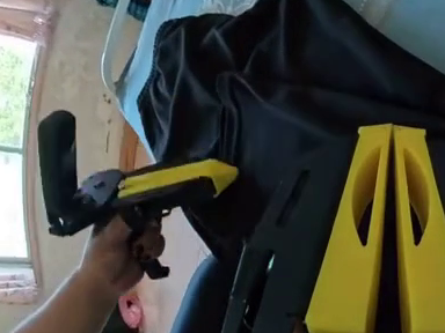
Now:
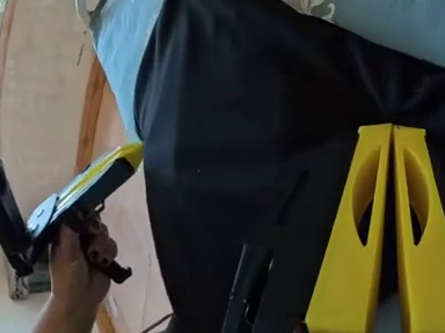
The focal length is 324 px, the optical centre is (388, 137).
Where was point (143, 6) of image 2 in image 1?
hidden
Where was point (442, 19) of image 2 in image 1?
out of view
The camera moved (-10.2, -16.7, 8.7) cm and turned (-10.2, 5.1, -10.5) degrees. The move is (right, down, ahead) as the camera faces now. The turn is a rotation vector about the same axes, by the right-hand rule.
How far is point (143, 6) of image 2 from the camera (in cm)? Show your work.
In image 1: hidden, so can't triangulate
Estimated depth ≈ 57.8 cm
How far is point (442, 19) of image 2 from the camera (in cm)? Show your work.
In image 1: out of view, so can't triangulate
Estimated depth ≈ 24.9 cm
